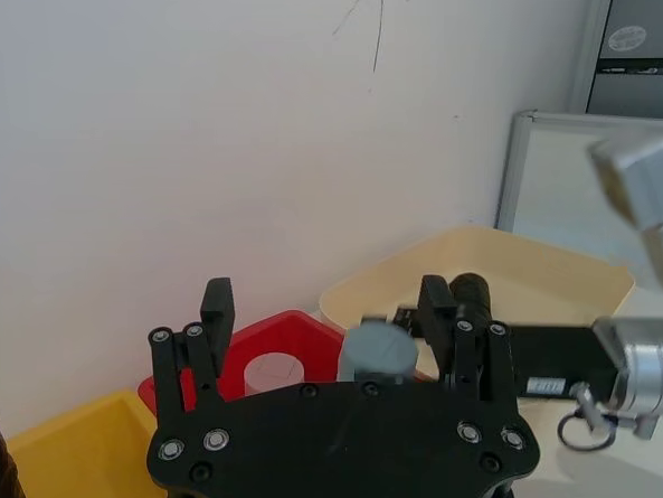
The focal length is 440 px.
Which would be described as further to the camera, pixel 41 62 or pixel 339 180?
pixel 339 180

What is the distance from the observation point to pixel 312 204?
1.848 ft

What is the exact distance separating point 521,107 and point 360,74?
1.631 ft

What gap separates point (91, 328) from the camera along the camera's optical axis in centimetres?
39.9

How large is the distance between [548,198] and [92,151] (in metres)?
0.801

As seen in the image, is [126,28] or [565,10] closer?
[126,28]

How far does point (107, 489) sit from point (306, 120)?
1.358 feet

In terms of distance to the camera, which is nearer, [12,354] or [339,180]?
[12,354]

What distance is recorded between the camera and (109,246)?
39.2 centimetres

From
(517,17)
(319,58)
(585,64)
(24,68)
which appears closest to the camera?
(24,68)

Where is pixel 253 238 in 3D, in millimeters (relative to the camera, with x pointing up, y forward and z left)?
(12, 512, 91)

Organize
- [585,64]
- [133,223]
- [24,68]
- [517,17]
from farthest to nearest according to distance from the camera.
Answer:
[585,64], [517,17], [133,223], [24,68]

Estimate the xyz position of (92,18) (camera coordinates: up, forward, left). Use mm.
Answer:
(176, 329, 183)

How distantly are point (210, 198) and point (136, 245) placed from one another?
88 millimetres

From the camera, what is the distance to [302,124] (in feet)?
1.677

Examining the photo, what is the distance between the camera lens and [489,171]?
2.889 feet

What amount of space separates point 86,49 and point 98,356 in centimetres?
26.9

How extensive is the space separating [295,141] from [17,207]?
28.6 centimetres

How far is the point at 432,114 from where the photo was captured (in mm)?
688

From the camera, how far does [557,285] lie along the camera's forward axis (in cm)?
70.3

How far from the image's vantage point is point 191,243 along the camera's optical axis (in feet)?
1.488

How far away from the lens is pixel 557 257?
0.695 meters

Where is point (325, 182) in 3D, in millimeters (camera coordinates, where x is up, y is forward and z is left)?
(85, 570, 7)
